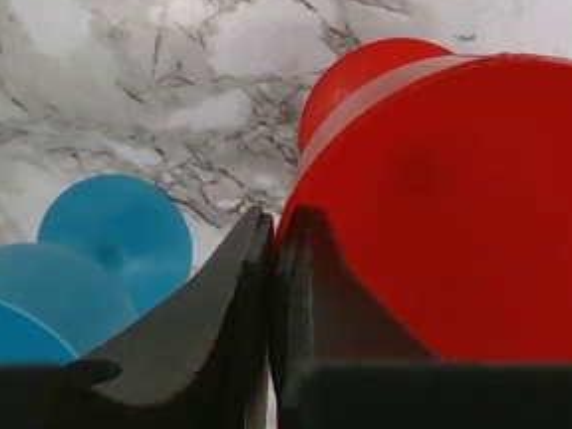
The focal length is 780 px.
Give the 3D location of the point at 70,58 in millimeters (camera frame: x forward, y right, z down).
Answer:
(362, -100, -73)

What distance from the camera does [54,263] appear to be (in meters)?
0.25

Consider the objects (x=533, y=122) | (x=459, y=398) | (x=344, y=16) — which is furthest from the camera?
(x=344, y=16)

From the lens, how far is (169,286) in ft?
1.26

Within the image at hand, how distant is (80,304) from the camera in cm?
23.7

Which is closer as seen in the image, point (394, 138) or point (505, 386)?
point (505, 386)

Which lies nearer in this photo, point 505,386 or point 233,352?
point 505,386

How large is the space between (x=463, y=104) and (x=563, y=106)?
0.02 m

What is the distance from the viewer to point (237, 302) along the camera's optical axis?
0.321 ft

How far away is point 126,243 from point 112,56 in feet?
0.29

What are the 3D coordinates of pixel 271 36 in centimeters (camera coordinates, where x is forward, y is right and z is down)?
(35.7, -0.7, -8.3)

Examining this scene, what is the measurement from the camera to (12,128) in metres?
0.37

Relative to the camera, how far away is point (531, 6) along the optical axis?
1.151 feet

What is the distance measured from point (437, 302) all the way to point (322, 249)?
0.226 ft

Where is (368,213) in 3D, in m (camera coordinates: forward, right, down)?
(0.173, 0.018, 0.000)

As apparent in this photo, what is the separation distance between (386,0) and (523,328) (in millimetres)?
217

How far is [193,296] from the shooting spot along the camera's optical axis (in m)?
0.10

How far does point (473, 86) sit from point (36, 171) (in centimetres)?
26.7

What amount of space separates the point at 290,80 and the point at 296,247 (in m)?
0.25

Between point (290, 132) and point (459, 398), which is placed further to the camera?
point (290, 132)

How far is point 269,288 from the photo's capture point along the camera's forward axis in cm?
11.2

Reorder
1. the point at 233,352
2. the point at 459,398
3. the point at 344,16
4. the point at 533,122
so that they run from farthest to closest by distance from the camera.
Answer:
the point at 344,16 → the point at 533,122 → the point at 233,352 → the point at 459,398

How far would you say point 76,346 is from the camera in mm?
218
